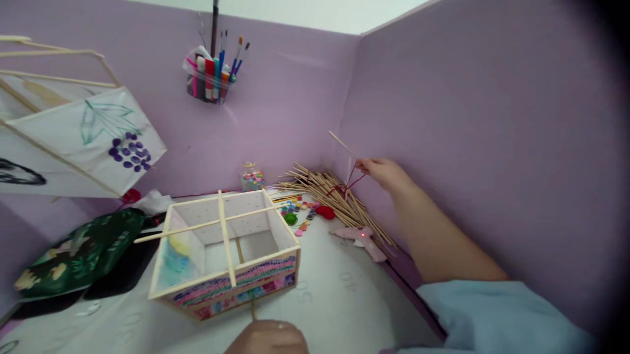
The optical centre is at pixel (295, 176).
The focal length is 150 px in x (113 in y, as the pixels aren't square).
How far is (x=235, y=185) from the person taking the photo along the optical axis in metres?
0.561

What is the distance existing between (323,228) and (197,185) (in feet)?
1.564

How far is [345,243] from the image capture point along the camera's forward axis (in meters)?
0.411

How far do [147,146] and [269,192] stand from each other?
0.399 m

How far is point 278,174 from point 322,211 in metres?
0.260

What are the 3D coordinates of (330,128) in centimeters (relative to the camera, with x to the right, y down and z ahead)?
(12.3, -22.6, 54.3)

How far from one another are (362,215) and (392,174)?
25.3 centimetres

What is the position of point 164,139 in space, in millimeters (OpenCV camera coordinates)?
(-411, -160, 489)

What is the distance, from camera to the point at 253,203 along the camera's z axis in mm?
362

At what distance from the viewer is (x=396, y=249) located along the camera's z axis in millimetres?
399

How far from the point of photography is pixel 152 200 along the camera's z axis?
52.8cm

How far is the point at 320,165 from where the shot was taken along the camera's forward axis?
634 millimetres

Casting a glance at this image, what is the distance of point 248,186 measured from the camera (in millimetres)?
530

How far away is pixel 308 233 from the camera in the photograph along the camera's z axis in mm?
441

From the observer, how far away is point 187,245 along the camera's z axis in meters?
0.298

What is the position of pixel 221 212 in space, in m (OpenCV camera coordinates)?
(-0.128, 0.082, 0.271)

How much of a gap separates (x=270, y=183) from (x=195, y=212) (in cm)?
34.9

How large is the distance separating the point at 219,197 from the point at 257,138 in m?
0.308
